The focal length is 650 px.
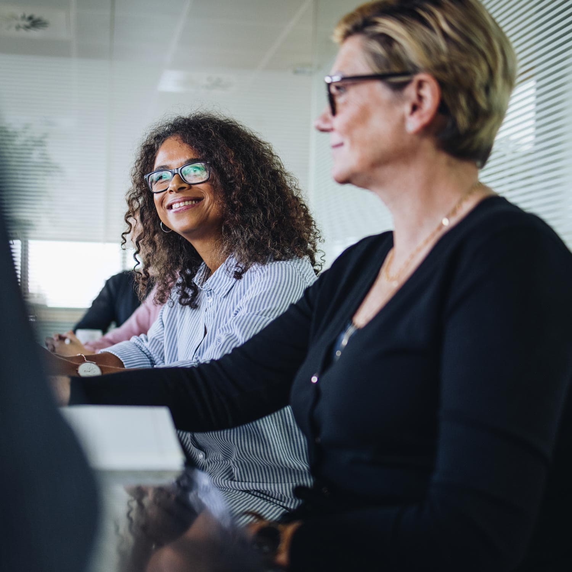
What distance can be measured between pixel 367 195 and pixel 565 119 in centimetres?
196

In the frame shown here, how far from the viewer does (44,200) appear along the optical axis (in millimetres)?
5723

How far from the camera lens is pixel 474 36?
2.69ft

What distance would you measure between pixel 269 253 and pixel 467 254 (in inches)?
40.4

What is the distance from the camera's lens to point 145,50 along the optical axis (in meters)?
5.76

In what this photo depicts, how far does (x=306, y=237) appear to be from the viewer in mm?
1883

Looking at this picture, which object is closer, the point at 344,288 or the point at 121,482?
the point at 121,482

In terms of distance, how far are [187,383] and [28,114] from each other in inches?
211

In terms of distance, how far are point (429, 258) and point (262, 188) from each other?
118cm

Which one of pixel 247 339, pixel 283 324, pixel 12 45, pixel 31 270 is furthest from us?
pixel 12 45

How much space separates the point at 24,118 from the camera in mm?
5750

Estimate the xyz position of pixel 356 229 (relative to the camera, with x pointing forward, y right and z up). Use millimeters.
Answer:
(4766, 517, 411)

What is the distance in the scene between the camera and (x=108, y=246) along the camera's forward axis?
231 inches

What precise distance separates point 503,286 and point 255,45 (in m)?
5.36

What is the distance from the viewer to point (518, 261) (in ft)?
2.24

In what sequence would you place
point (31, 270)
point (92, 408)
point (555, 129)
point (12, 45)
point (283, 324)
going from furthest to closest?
point (12, 45)
point (555, 129)
point (283, 324)
point (92, 408)
point (31, 270)

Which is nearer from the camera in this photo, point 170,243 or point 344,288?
point 344,288

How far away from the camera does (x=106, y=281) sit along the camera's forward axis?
3596 mm

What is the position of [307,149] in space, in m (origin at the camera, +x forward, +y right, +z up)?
(6.12, 0.20, 1.29)

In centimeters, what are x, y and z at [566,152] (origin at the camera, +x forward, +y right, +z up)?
(266, 115, 55)

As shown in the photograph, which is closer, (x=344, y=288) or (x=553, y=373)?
(x=553, y=373)

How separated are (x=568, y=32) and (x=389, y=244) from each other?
7.23 feet

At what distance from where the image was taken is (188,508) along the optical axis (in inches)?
27.0
